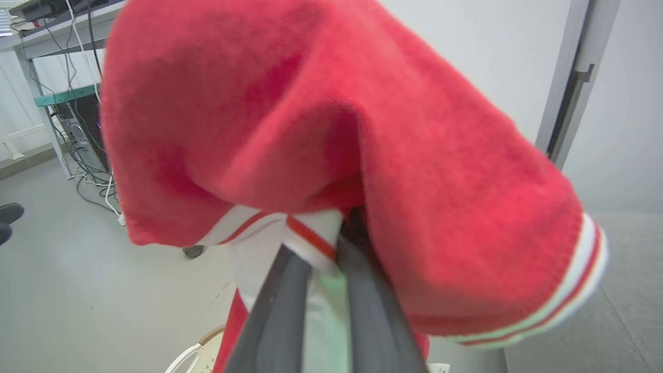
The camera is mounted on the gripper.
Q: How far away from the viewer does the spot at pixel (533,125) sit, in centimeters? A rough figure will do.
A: approximately 54 centimeters
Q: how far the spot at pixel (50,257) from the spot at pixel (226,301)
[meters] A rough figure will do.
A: approximately 0.84 meters
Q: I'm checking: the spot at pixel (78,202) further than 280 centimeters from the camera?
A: no
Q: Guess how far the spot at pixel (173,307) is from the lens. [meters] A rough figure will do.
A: approximately 0.68 meters
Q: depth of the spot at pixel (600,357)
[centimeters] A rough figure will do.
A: approximately 22 centimeters
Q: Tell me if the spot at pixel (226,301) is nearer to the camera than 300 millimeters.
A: no
